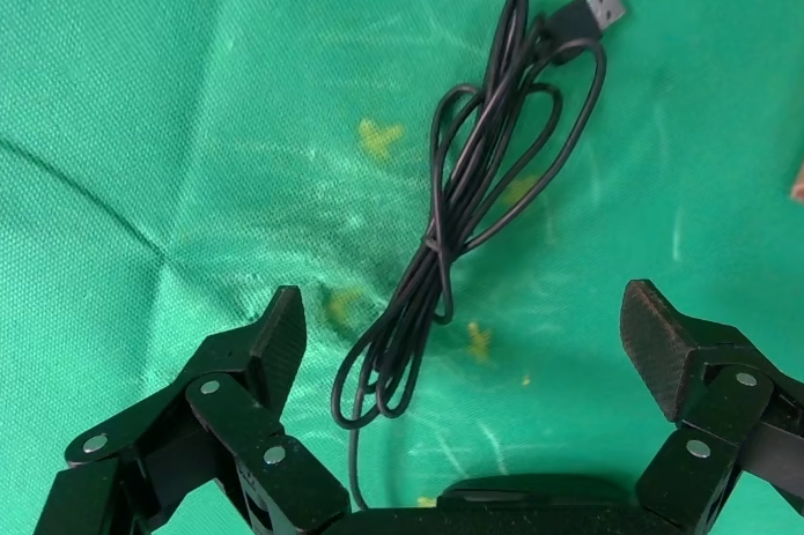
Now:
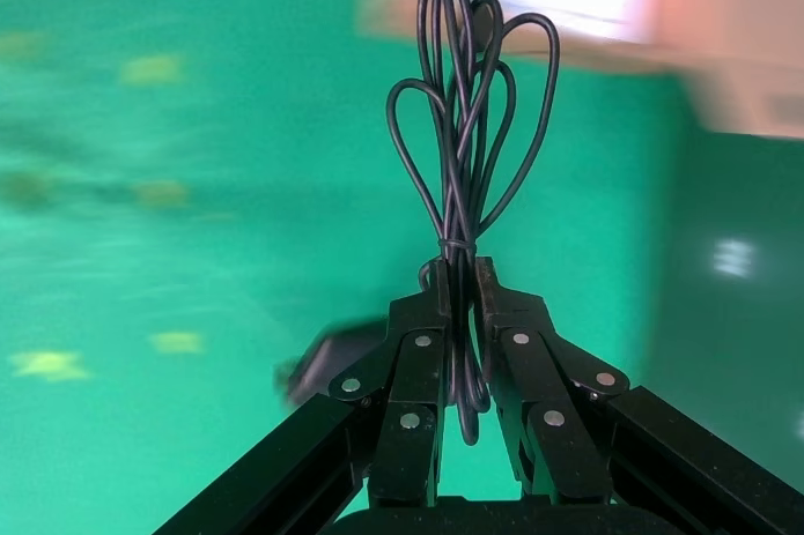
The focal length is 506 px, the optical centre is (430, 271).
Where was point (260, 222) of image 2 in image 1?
hidden
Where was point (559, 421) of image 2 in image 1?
on the gripper
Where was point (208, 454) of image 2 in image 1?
out of view
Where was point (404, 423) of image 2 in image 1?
on the gripper
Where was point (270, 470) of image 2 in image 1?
on the gripper
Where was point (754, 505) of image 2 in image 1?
on the gripper
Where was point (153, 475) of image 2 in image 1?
out of view
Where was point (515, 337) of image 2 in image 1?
on the gripper
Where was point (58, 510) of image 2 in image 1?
out of view
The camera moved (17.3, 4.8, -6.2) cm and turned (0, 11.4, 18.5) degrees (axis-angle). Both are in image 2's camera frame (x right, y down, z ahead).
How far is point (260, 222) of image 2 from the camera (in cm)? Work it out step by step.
Same point in image 1: hidden, so can't triangulate
Estimated depth: about 28.7 cm
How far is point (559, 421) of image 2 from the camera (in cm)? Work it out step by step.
Same point in image 1: it moves with the camera, so can't triangulate
Estimated depth: about 8.7 cm
